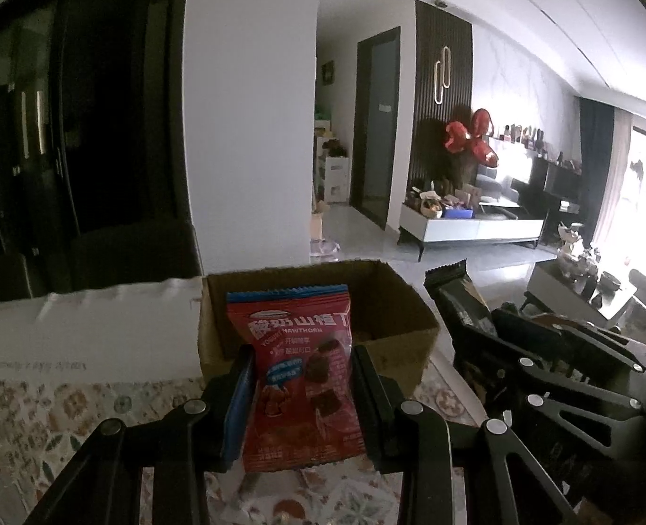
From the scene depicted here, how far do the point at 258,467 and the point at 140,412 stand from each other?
32.7 centimetres

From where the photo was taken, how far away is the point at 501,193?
2.752 metres

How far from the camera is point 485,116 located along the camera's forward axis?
218.4 centimetres

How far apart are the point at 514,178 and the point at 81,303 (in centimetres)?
371.2

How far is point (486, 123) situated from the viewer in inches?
86.96

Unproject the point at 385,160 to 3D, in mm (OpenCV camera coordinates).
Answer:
(655, -1059, 2838)

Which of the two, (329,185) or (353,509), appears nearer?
(353,509)

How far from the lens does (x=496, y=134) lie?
2390mm

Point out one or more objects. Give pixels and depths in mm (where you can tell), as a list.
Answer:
- tablecloth [70,332]: 400 mm
- open cardboard box [405,336]: 258 mm
- red yogurt hawthorn snack packet [301,374]: 105 mm
- patterned cloth [22,412]

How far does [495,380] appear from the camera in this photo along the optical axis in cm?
12.0

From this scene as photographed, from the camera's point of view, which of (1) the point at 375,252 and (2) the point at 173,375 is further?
(1) the point at 375,252

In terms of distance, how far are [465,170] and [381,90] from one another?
1230mm

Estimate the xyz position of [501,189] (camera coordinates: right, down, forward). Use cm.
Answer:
(199.5, -83.2, 272.5)

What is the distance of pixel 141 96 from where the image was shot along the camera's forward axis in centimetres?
103.8

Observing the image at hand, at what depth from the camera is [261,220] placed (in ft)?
4.607

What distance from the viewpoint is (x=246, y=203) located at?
133.7 centimetres

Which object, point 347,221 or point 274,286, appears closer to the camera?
point 274,286

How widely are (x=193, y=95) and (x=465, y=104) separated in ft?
7.684
